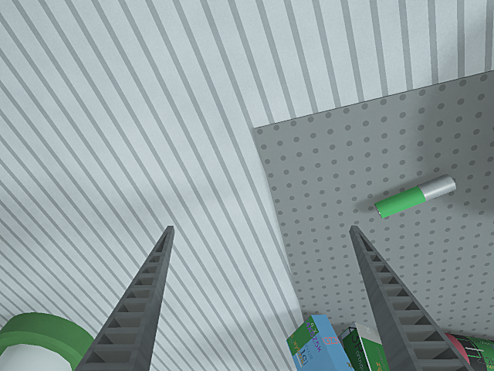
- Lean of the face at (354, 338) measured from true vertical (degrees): 0
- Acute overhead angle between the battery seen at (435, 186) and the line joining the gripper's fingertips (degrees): 31
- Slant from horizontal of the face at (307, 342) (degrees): 69
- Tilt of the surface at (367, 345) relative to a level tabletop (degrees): 90
